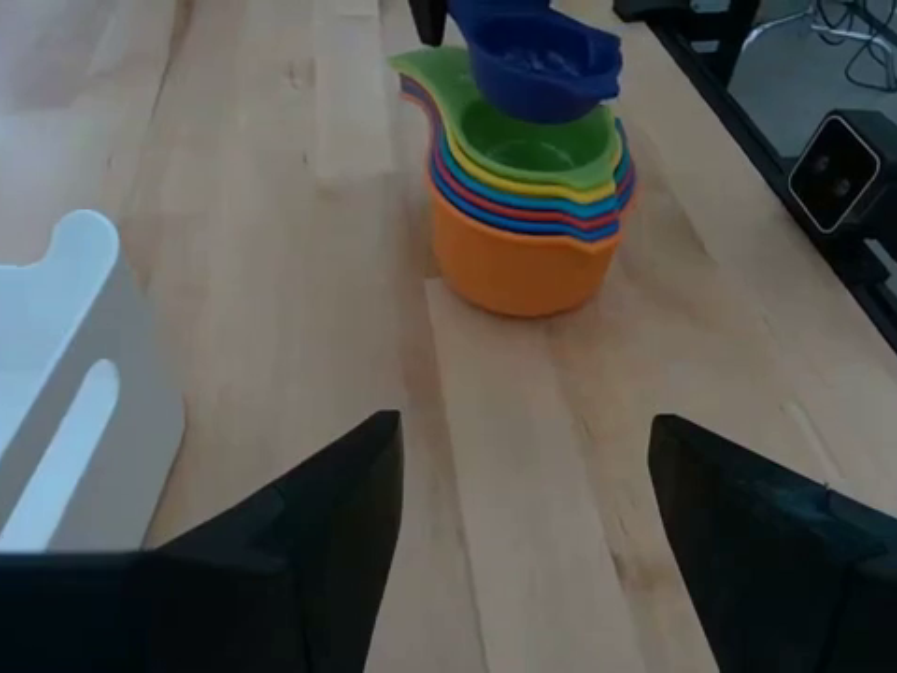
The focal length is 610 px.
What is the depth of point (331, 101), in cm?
35.8
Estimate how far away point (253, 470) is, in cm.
20.7
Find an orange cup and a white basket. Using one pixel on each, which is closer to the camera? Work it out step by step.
Orange cup: at (527, 277), depth ~ 23.1 cm
White basket: at (34, 417), depth ~ 13.0 cm
Compare the depths: 13.0 < 23.1
Closer to the camera: white basket
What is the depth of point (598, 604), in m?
0.185
